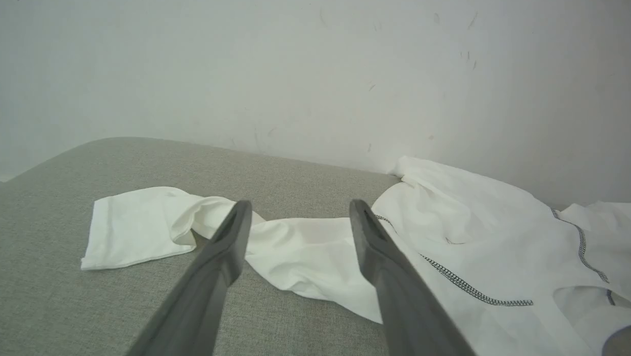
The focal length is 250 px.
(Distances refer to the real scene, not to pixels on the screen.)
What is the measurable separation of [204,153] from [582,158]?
806 mm

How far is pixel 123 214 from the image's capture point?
9.90 inches

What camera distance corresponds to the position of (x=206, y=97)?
54.0 centimetres

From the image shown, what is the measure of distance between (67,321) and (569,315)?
1.356 feet

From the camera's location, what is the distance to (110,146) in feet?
1.332

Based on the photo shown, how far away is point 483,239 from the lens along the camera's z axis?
286 mm

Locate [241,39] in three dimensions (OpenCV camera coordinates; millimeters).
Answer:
(-143, -268, 474)

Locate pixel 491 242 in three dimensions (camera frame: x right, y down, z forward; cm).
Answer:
(19.3, 7.2, 27.9)

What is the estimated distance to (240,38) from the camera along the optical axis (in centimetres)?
47.3

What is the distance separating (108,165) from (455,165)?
66.5 cm

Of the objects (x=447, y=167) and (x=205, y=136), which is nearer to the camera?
(x=447, y=167)

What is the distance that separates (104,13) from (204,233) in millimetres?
538

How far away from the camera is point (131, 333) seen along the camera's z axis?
0.168 m

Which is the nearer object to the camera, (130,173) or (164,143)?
(130,173)

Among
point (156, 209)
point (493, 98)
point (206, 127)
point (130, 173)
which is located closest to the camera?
point (156, 209)

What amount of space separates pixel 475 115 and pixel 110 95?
2.643ft

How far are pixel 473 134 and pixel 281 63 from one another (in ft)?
1.424

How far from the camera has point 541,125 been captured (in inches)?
20.59

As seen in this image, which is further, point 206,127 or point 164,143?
point 206,127

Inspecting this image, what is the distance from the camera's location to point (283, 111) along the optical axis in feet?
1.795

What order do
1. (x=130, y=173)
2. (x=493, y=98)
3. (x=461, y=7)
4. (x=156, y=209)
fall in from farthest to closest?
(x=493, y=98) > (x=461, y=7) > (x=130, y=173) > (x=156, y=209)

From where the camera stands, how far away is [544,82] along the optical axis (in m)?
0.478

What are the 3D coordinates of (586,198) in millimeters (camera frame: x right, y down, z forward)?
(674, 52, 610)
